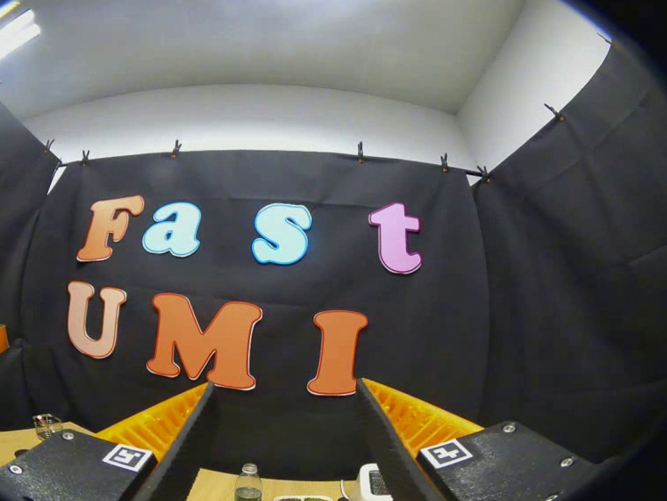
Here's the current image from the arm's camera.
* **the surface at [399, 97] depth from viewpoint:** 76 in.
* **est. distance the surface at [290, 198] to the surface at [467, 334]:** 27 in.
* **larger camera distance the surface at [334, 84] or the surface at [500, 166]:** The surface at [334, 84].
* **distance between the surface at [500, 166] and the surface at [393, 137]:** 46 in.
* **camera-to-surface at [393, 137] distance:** 71 in.
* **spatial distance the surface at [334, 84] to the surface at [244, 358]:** 86 in.
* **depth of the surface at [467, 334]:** 28 in.
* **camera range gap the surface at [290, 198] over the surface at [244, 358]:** 6 in.
